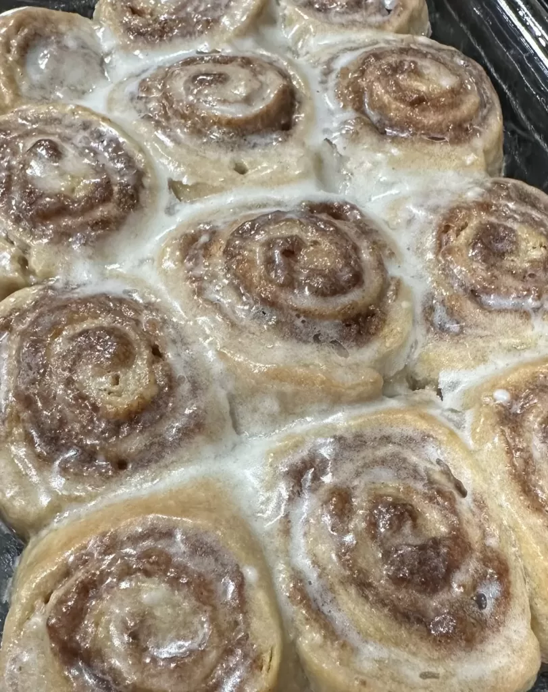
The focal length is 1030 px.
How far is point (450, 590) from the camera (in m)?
0.272
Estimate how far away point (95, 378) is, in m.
0.286
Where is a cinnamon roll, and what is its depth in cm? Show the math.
Pixel: (292, 300)
Edge pixels: (170, 238), (405, 354)
Size in the image = √((405 − 170)² + (354 − 238)²) = 262 px
Real size ≈ 7.8 cm
Depth = focal length × real size / size in the image = 1030 × 7.8 / 262 = 30.7 cm
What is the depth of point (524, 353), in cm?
31.6
